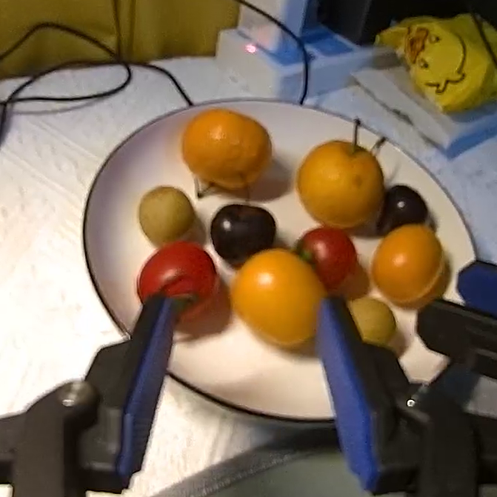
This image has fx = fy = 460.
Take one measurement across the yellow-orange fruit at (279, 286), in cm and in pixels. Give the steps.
Physical size ~ 3.6 cm
Edges: (264, 342), (289, 251)
Size in the image = sqrt((289 - 264)**2 + (342 - 251)**2) = 94 px
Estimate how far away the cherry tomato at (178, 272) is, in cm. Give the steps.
Physical size ~ 3.0 cm
Edges: (140, 268), (219, 278)
Size in the image = sqrt((219 - 140)**2 + (278 - 268)**2) = 80 px
Distance = focal length * physical size / size in the image = 460 * 3.0 / 80 = 17.2 cm
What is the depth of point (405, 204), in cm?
20.9
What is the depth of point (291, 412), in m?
0.15
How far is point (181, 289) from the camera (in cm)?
16.2
